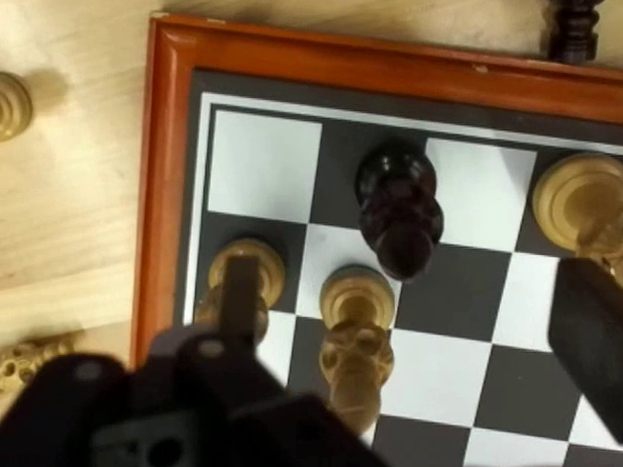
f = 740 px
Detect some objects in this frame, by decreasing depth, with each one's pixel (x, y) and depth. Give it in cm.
1. light wooden chess piece: [356, 358]; 24.2 cm
2. dark wooden chess piece: [401, 219]; 22.8 cm

